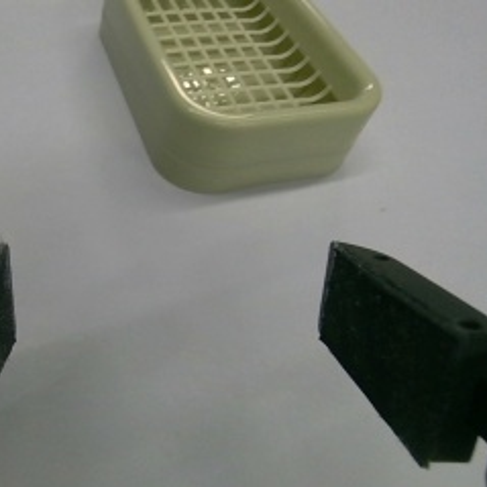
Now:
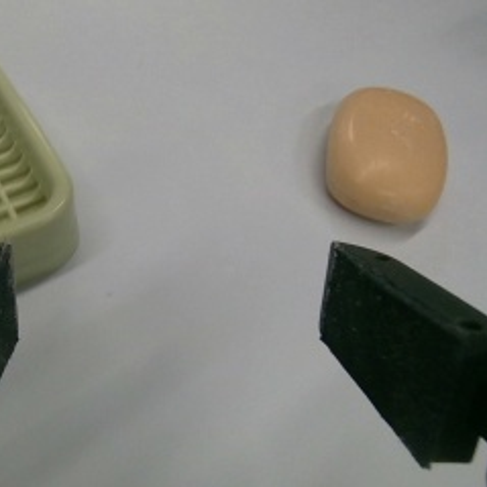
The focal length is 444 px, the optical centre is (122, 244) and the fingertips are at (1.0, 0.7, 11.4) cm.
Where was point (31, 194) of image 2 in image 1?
[318, 93]
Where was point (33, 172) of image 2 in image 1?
[320, 73]
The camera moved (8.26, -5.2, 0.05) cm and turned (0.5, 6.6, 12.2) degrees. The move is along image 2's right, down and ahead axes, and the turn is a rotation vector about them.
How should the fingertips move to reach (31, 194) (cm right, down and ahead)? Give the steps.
Match in image 1: (318, 93)
Lens distortion: small
Without the rotation = (318, 93) rotated by (-0.5, -6.6, -12.2) degrees = (226, 72)
Disparity in x = 226 − 31 = 195 px
Pixels from centre = 226 − 122 = 104 px
Depth = (focal length × move right − pixels from centre × move ahead) ÷ disparity = (444 × 8.26 − 104 × 0.05) ÷ 195 = (3667.44 − 5.2) ÷ 195 = 3662.24 ÷ 195 = 18.8 cm
Right of the camera = (x − centre x) × depth ÷ focal length = (31 − 122) × 18.8 ÷ 444 = -3.9 cm
Down from the camera = (y − centre y) × depth ÷ focal length = (194 − 244) × 18.8 ÷ 444 = -2.1 cm
Offset = (right, down, depth) − fingertips = (-3.9, -2.1, 18.8) − (1.0, 0.7, 11.4) = (-4.9, -2.8, 7.4) cm
Between the fingers? no
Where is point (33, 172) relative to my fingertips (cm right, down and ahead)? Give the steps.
Match in image 1: (320, 73)
Lens distortion: small
Without the rotation = (320, 73) rotated by (-0.5, -6.6, -12.2) degrees = (223, 53)
Disparity in x = 223 − 33 = 190 px
Pixels from centre = 223 − 122 = 101 px
Depth = (focal length × move right − pixels from centre × move ahead) ÷ disparity = (444 × 8.26 − 101 × 0.05) ÷ 190 = (3667.44 − 5.05) ÷ 190 = 3662.39 ÷ 190 = 19.3 cm
Right of the camera = (x − centre x) × depth ÷ focal length = (33 − 122) × 19.3 ÷ 444 = -3.9 cm
Down from the camera = (y − centre y) × depth ÷ focal length = (172 − 244) × 19.3 ÷ 444 = -3.1 cm
Offset = (right, down, depth) − fingertips = (-3.9, -3.1, 19.3) − (1.0, 0.7, 11.4) = (-4.9, -3.8, 7.9) cm
Between the fingers? no
